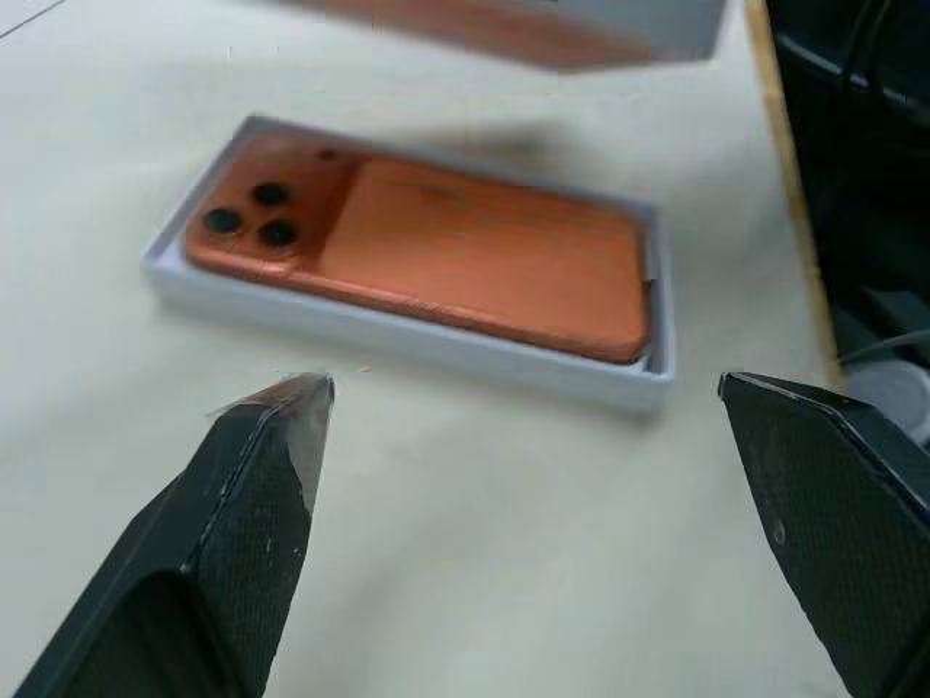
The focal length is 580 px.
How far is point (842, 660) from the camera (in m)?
0.07
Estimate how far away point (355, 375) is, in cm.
17.2
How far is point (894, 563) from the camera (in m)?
0.06
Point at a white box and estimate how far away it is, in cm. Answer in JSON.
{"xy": [637, 386], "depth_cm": 17.8}
